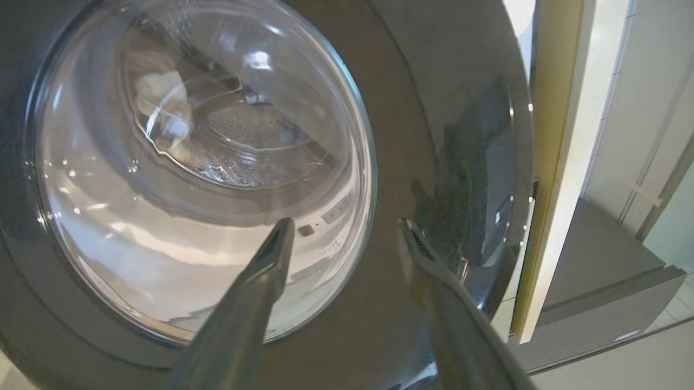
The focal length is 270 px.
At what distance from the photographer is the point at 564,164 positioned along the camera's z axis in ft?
1.17

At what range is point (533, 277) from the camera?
53.7cm

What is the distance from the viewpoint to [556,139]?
35.2cm

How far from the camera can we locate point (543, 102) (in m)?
0.34

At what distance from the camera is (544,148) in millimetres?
381

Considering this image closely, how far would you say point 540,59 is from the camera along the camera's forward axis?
0.31m
